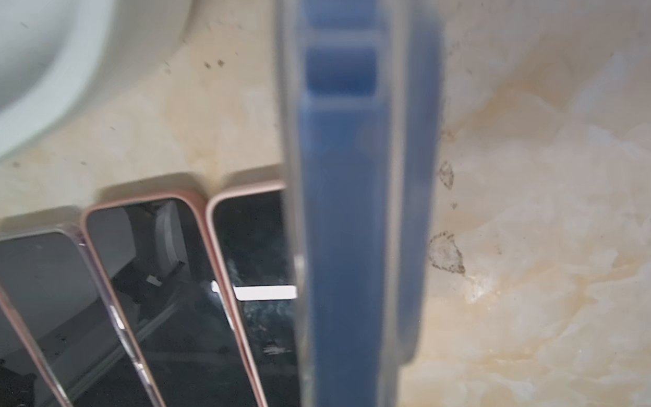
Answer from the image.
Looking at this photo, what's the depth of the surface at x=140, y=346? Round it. Approx. 9 in
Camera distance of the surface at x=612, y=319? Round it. Approx. 6 in
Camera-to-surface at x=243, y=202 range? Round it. Approx. 7 in
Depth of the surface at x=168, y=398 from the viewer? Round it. Approx. 9 in
